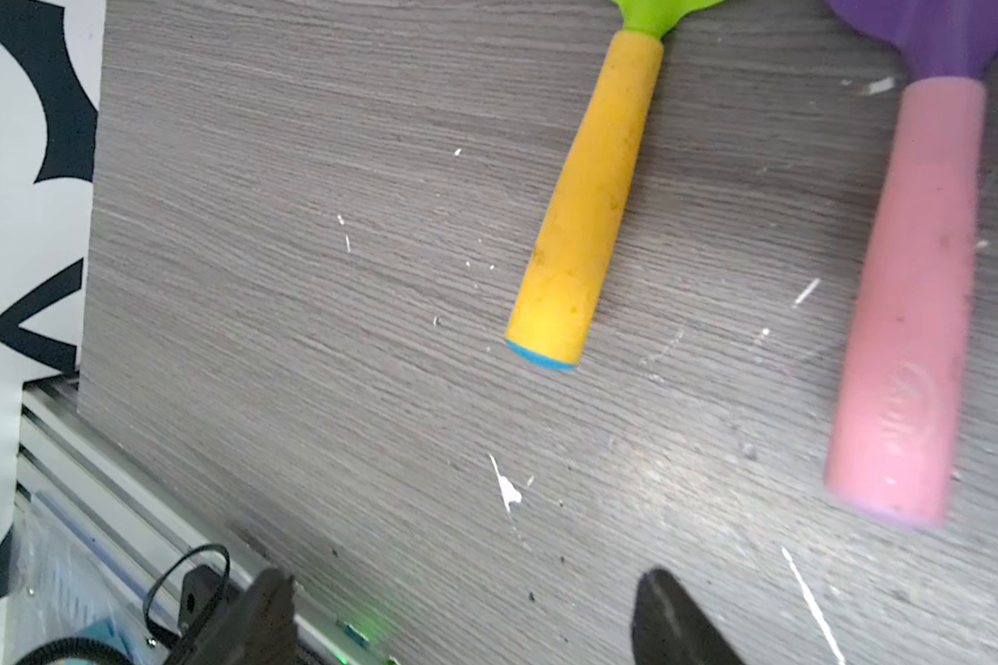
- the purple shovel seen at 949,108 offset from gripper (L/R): right 11.4cm
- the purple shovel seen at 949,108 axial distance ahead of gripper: 8.4cm
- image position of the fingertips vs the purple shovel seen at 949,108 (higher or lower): lower
